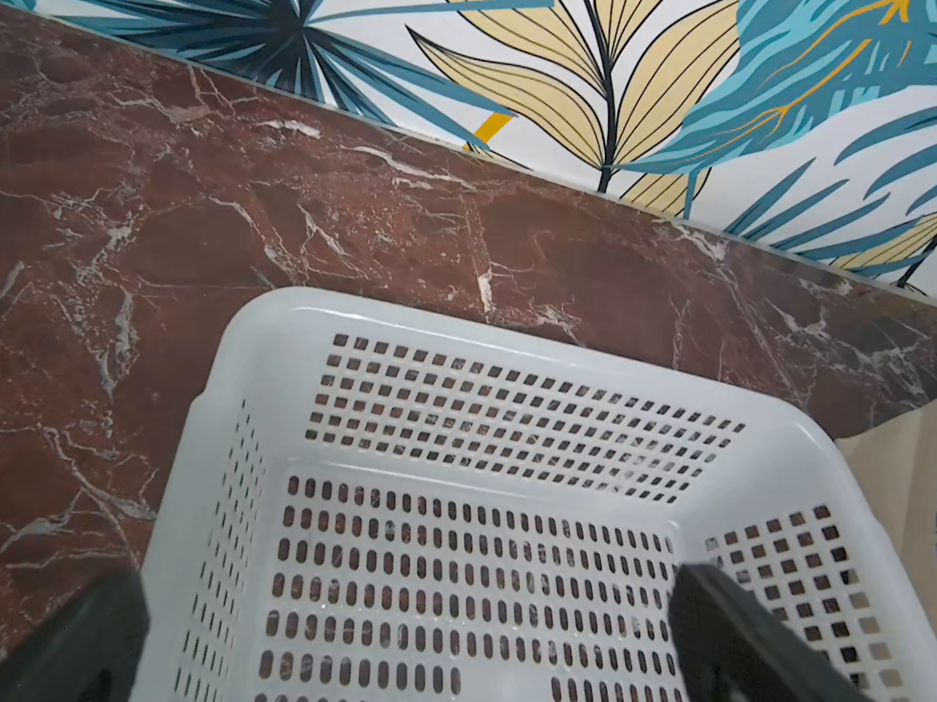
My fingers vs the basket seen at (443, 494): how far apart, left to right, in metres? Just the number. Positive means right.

0.022

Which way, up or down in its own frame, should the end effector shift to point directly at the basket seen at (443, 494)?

down

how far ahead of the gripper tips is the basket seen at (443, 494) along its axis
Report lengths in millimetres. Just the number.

180

